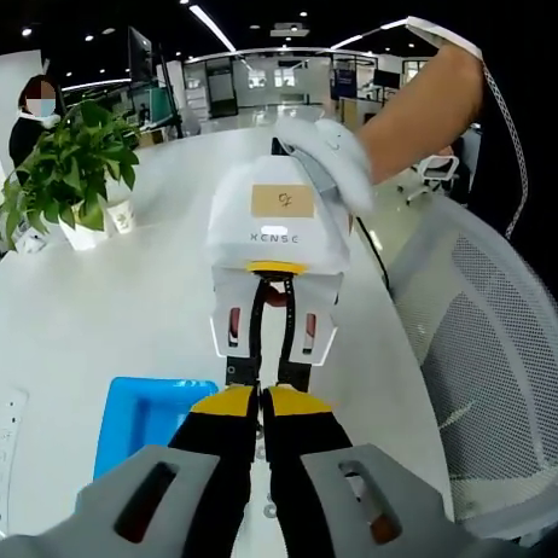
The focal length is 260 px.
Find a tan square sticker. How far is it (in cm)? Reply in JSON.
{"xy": [290, 201], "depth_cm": 9.9}
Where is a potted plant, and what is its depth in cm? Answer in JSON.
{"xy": [56, 186], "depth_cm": 38.6}
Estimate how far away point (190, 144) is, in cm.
125.9
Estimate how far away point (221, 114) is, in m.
4.829
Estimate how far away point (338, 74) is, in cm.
407.4
